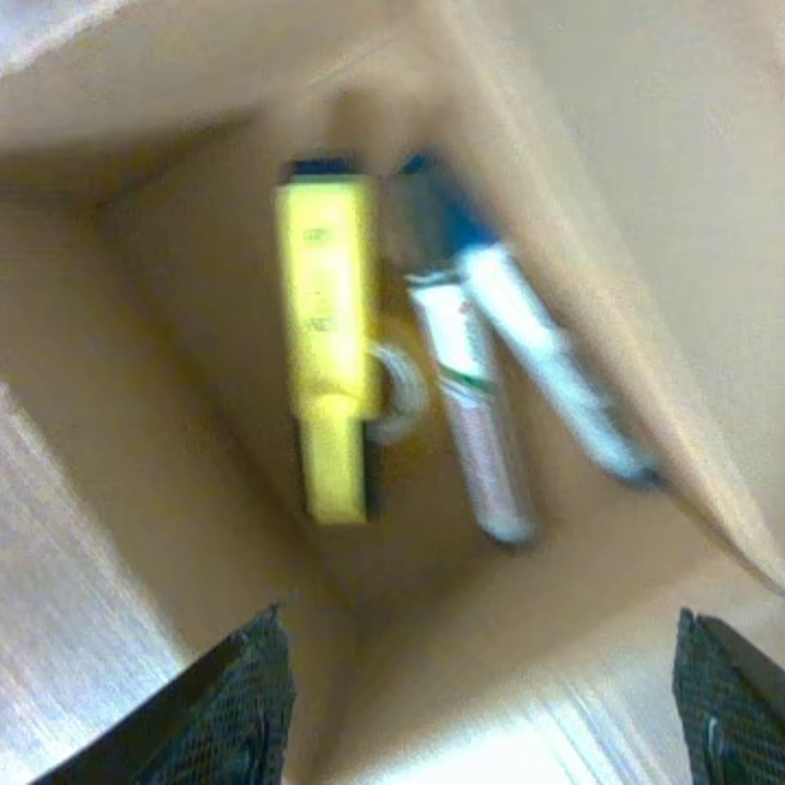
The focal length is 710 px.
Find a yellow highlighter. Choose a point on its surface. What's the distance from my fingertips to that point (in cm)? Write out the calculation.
Where the fingertips would meet: pixel (487, 650), depth ≈ 9.5 cm
Yellow highlighter: pixel (328, 192), depth ≈ 22.5 cm
Forward = object depth − fingertip depth = 22.5 − 9.5 = 13.0 cm
Right of the fingertips ≈ -5.1 cm
Down from the fingertips ≈ -9.8 cm
Distance = √(forward² + right² + down²) = √(13.0² + (-5.1)² + (-9.8)²) = 17.1 cm
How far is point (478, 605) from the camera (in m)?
0.255
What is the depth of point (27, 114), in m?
0.175
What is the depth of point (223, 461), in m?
0.253
